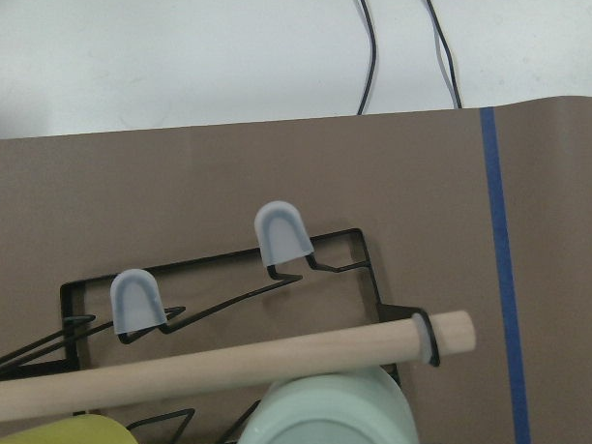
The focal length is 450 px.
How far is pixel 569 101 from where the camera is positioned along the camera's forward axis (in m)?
0.333

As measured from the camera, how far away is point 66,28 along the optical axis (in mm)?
493

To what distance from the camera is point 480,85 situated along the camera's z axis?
1.471ft

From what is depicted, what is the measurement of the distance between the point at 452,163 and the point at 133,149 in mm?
250

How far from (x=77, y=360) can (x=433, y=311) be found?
0.868 ft

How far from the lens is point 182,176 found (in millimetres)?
354

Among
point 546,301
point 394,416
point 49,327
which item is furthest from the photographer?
point 49,327

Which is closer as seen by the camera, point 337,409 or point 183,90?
point 337,409

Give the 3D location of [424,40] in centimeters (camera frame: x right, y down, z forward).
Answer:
(13.2, -18.7, 46.1)

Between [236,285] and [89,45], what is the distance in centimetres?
33.6

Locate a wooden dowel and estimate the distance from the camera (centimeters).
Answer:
[225,368], 15.4 centimeters

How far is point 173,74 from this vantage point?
0.474 metres

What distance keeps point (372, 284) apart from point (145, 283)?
19.0 centimetres

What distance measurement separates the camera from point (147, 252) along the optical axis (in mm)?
347

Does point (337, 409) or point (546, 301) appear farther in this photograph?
point (546, 301)

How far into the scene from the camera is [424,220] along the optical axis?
1.098 feet

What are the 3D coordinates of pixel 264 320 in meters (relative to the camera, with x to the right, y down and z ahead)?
(-0.023, 0.073, 0.331)

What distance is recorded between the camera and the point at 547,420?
0.307 m
